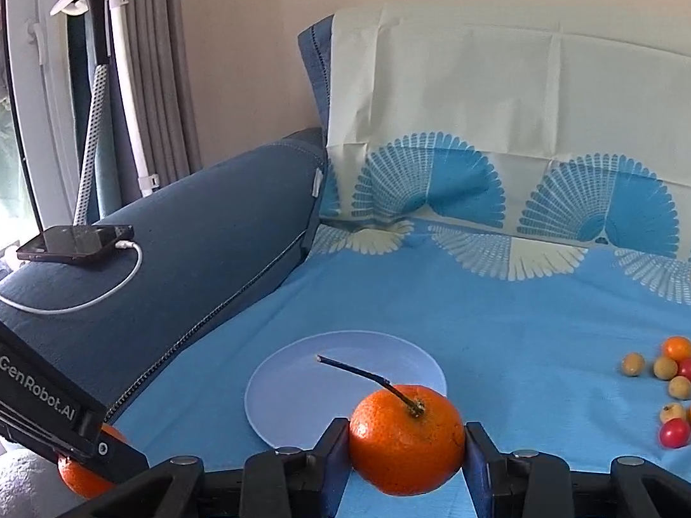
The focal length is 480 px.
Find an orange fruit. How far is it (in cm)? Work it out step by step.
Pixel: (408, 454)
Edge pixels: (349, 440), (464, 440)
Size in pixels = 464 - 349 = 115 px
Physical size ≈ 3.1 cm
Depth = focal length · physical size / size in pixels = 480 · 3.1 / 115 = 12.9 cm
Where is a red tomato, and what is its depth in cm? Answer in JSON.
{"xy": [676, 431], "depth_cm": 38.5}
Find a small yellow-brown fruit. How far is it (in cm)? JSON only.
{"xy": [634, 363], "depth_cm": 48.0}
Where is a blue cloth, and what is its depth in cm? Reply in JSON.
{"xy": [528, 328], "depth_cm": 57.1}
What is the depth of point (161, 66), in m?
0.892
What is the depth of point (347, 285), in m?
0.659
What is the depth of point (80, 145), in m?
0.810
